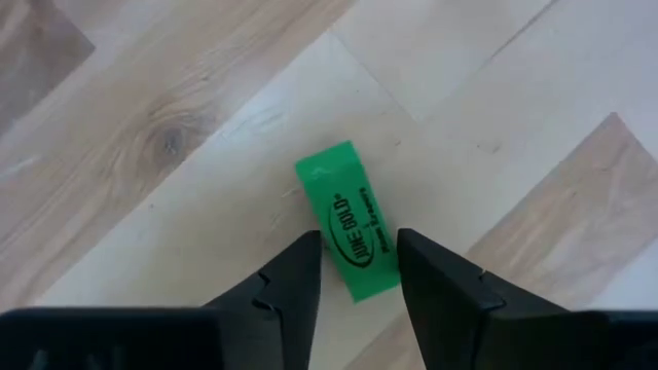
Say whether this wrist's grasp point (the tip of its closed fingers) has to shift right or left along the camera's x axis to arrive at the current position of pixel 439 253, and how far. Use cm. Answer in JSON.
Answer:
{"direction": "right", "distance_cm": 1.8}

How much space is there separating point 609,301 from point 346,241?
0.096m

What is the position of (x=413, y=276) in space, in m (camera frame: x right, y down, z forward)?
(0.022, 0.024, 0.090)

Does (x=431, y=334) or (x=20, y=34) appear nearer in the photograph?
(x=431, y=334)

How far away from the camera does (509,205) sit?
0.366ft

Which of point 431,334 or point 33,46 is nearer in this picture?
point 431,334

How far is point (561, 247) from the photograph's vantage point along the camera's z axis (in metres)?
0.113

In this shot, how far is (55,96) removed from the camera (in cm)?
10.4

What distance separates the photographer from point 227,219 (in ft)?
0.357

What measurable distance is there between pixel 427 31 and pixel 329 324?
102 millimetres

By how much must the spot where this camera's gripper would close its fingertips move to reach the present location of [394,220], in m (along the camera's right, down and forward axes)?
(0.011, -0.008, 0.001)

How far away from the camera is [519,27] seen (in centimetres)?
10.8

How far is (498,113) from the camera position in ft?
0.359

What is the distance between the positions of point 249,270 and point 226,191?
0.027m

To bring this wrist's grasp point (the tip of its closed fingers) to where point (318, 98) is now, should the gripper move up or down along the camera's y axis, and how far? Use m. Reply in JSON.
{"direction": "up", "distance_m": 0.048}

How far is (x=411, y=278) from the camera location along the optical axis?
0.091 metres

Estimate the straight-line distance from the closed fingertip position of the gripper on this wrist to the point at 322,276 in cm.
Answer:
1.7

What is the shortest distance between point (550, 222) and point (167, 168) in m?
0.129

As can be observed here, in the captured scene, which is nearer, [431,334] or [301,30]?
[431,334]

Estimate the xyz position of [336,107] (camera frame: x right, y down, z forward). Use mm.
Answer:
(2, -26, 107)

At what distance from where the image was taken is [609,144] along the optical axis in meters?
0.111

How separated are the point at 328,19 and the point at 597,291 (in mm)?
130

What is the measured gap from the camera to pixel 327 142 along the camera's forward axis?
0.355ft

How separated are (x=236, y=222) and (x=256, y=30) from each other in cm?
6.2

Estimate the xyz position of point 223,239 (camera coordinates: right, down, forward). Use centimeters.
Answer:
(-3.5, 1.7, 10.9)
